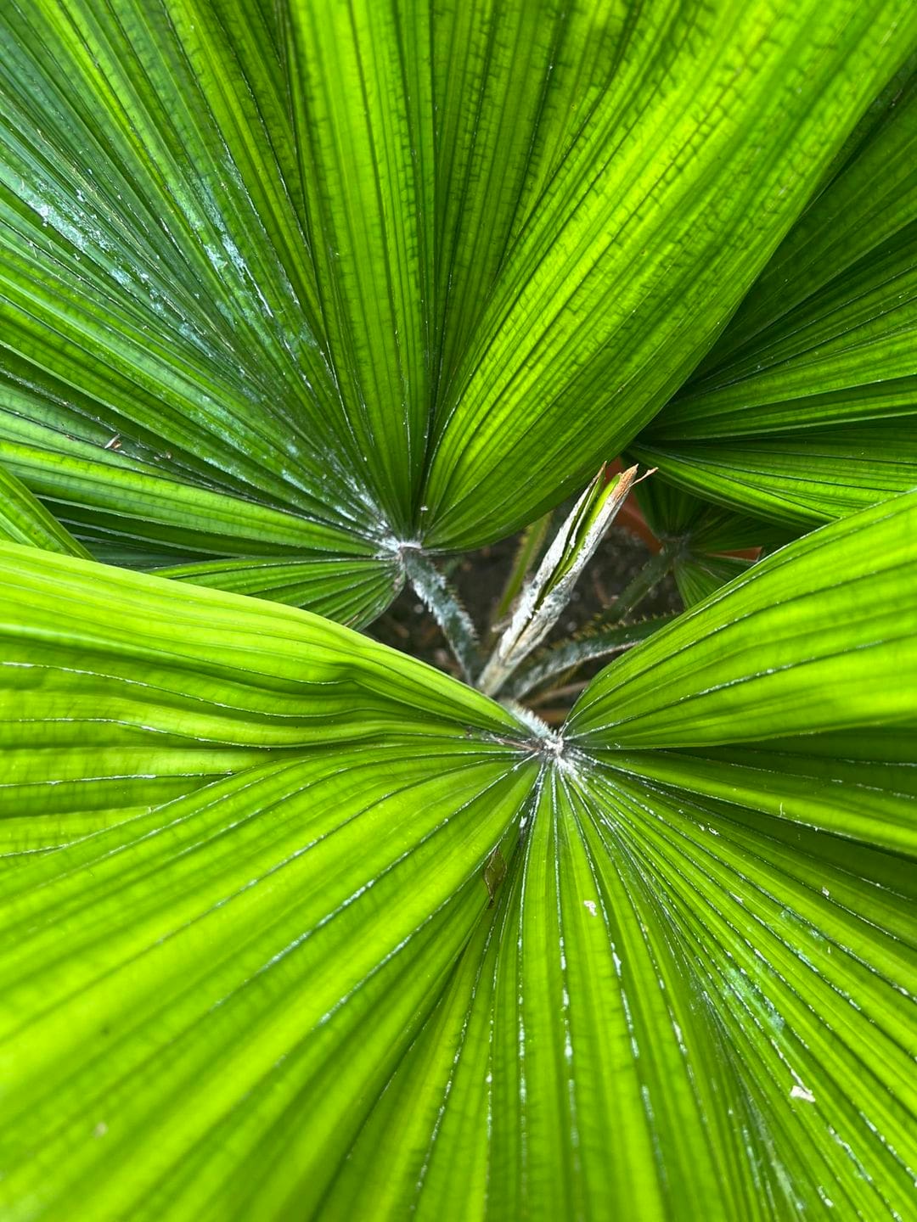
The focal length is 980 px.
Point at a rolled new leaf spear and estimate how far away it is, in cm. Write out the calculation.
Position in the image: (558, 575)
Edges: (484, 691), (628, 468)
Size in pixels = √((628 − 484)² + (691 − 468)²) = 265 px
True size ≈ 10.0 cm
Depth = focal length × true size ÷ size in pixels = 980 × 10.0 ÷ 265 = 37.0 cm
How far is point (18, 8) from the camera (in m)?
0.34
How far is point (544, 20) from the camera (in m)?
0.30
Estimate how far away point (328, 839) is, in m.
0.27
